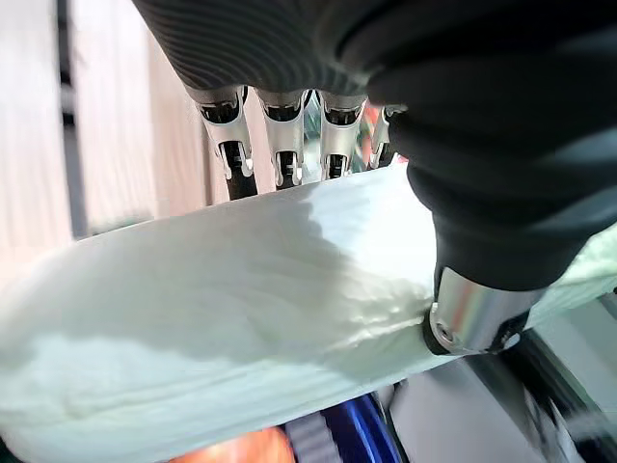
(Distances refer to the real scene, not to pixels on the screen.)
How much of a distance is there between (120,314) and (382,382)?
95mm

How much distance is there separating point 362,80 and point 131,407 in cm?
11.2

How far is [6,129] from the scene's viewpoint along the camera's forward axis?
7.20 inches

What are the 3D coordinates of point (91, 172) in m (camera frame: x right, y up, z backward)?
(-0.165, 0.058, -0.225)

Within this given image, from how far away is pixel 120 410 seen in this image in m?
0.094

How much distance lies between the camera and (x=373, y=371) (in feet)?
0.349

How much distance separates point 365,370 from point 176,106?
255 mm

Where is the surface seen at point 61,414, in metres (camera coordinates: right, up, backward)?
(-0.079, -0.052, -0.094)

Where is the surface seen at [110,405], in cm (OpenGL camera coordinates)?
(-6.3, -4.8, -9.4)

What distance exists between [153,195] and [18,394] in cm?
19.9

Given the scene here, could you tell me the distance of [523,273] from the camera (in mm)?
66

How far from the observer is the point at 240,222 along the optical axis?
11.9cm

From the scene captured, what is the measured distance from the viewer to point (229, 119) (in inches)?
4.41

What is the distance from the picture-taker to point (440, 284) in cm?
8.4

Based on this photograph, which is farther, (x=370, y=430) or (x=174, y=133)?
(x=370, y=430)

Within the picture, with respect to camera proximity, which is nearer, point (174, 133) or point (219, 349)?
point (219, 349)

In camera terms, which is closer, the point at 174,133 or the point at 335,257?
the point at 335,257

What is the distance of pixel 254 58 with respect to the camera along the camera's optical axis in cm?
7.0

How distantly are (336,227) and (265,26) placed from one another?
0.069 m

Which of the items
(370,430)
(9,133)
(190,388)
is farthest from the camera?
(370,430)

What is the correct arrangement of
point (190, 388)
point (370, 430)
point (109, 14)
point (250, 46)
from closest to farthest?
point (250, 46) → point (190, 388) → point (109, 14) → point (370, 430)

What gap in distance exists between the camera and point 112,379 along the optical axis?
9.5cm

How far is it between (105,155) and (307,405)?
23.7cm
